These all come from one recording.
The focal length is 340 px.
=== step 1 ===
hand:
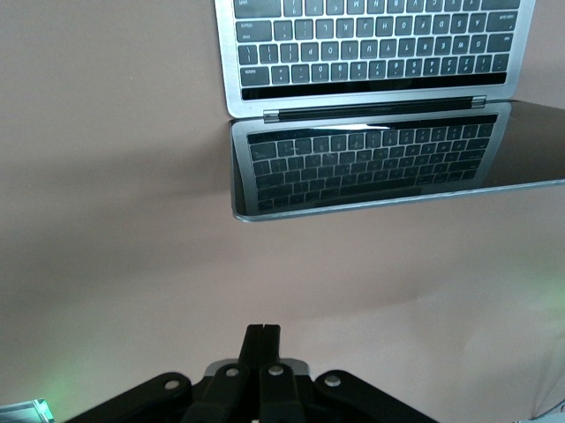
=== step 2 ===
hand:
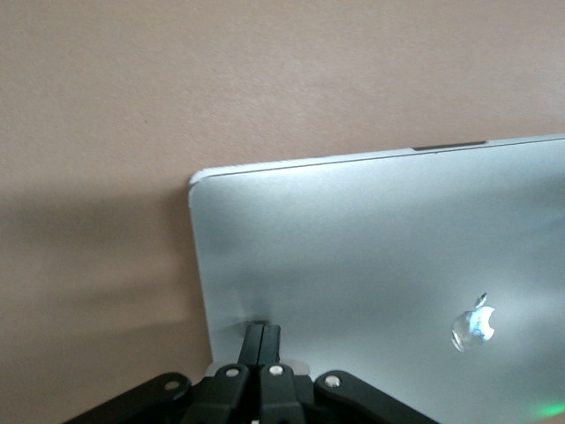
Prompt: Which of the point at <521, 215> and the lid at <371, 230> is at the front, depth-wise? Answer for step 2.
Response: the lid at <371, 230>

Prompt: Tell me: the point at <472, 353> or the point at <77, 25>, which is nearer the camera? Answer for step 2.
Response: the point at <77, 25>

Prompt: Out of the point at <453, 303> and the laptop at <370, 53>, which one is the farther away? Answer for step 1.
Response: the point at <453, 303>

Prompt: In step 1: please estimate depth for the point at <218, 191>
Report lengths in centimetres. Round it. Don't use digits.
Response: thirty-six centimetres

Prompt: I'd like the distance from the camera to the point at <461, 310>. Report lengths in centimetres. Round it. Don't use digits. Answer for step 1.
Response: forty-nine centimetres

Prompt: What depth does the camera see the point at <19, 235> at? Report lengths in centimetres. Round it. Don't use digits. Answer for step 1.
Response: thirty-four centimetres

